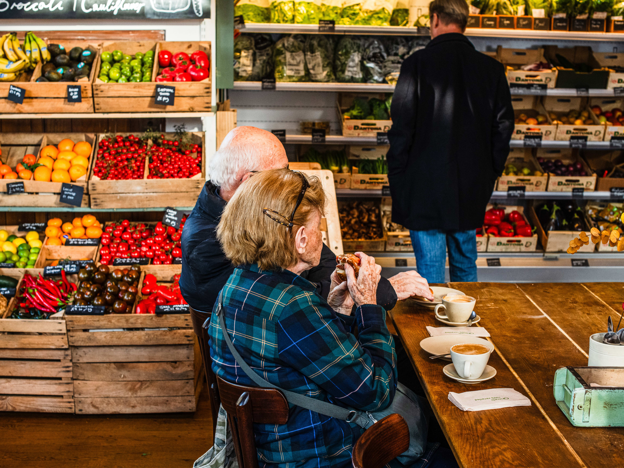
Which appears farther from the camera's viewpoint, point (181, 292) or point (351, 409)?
point (181, 292)

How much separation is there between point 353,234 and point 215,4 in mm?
2140

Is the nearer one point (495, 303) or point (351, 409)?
point (351, 409)

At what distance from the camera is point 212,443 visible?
8.98 ft

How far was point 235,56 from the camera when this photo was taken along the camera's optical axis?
4.45 metres

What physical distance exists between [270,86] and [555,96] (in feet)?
8.79

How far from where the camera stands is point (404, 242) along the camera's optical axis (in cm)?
467

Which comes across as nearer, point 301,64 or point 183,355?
point 183,355

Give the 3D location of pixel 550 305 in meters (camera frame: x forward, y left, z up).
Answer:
(2.01, -0.90, -0.27)

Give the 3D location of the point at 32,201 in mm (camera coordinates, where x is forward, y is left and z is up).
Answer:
(3232, 1703, 197)

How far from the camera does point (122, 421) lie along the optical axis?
9.60 feet

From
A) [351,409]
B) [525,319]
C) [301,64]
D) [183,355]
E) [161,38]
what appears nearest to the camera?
[351,409]

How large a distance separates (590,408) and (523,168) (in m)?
4.01

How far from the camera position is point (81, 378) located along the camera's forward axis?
2.92m

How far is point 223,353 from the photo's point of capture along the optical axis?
1.34 meters

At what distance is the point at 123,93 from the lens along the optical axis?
3.15 m

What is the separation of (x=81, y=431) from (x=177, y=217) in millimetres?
1299

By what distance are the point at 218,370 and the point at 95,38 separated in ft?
9.69

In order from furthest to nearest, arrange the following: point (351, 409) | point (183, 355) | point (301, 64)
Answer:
1. point (301, 64)
2. point (183, 355)
3. point (351, 409)

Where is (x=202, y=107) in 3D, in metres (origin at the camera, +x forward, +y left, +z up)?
(3.20, 0.66, 0.76)

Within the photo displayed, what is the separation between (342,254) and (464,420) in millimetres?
999

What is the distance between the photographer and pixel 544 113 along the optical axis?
4.84 metres

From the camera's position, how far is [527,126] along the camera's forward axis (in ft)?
15.0
